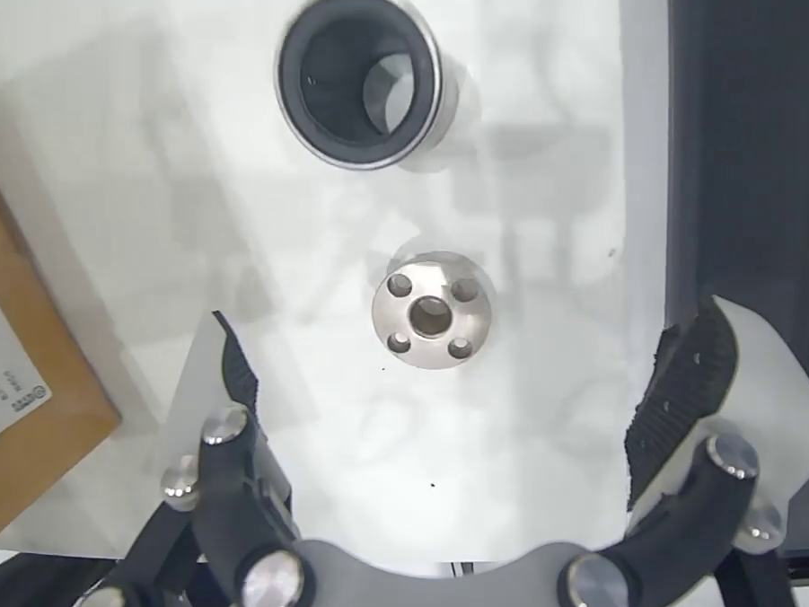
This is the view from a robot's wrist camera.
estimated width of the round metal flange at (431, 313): 56 millimetres.
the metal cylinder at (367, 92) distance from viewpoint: 191 millimetres.
